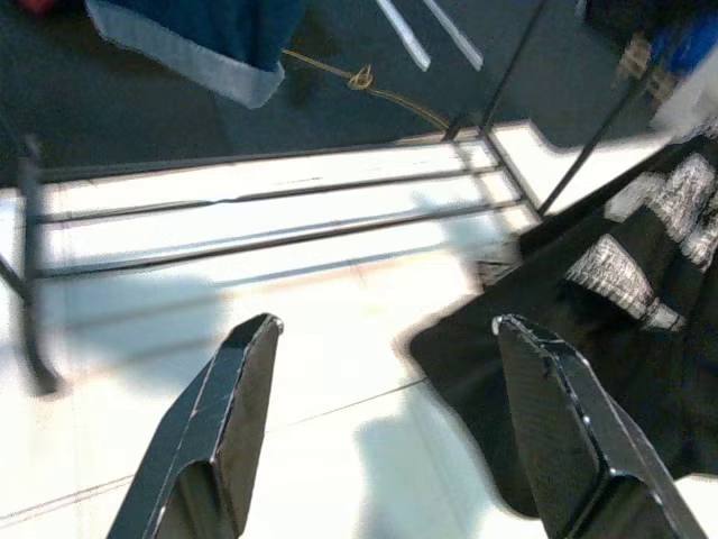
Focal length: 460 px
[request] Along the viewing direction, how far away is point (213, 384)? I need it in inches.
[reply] approx. 3.1 in
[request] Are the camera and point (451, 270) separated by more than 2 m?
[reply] no
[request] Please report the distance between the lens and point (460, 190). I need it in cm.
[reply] approx. 118.0 cm
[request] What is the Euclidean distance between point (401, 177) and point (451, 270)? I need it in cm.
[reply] approx. 25.2 cm
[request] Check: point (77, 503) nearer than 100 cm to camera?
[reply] yes
